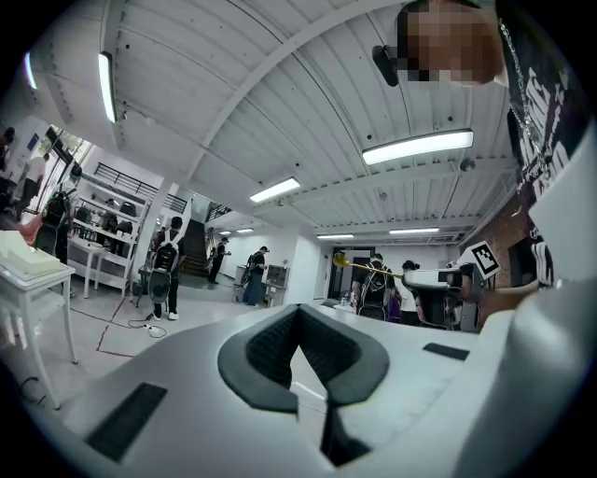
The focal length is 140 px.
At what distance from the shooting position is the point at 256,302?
381.0 centimetres

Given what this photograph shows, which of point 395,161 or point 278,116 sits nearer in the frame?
point 278,116

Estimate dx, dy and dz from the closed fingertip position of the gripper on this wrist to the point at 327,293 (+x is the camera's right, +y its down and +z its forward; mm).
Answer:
(1314, 2369, 5551)

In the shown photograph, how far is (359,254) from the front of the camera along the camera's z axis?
5675 mm

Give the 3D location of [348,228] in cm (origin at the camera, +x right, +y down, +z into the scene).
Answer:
(162.3, -27.7, 425.3)

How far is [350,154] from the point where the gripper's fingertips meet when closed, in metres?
2.25

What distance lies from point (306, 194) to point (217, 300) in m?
3.64

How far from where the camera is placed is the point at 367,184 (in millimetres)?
2089

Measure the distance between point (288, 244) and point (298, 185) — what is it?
8.939ft

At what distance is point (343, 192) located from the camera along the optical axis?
7.900 feet

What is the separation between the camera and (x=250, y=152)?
207.0cm

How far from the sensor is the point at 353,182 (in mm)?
2262

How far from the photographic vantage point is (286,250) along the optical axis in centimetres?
454.8

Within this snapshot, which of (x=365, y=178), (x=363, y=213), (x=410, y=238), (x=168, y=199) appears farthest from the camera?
(x=168, y=199)

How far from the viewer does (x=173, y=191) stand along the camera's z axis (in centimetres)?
629.3

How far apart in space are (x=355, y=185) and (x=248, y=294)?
3841mm

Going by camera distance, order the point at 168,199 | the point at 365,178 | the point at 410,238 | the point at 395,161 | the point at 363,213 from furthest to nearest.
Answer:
the point at 168,199, the point at 410,238, the point at 363,213, the point at 365,178, the point at 395,161

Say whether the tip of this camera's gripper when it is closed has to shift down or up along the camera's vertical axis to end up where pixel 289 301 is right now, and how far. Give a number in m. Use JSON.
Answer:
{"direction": "down", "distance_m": 1.941}

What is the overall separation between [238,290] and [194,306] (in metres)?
1.49

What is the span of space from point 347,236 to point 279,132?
10.525 feet

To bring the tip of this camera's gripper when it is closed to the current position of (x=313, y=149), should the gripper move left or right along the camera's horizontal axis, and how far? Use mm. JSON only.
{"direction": "right", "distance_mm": 242}

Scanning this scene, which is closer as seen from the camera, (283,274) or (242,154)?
(242,154)

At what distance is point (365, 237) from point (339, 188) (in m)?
2.66

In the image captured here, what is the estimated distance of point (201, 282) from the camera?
3.81 m

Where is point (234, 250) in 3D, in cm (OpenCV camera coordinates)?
(-296.8, 65.1, 632.7)

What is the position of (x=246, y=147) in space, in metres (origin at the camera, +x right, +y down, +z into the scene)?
(-0.814, -1.449, 1.979)

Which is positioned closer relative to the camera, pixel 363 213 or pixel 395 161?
pixel 395 161
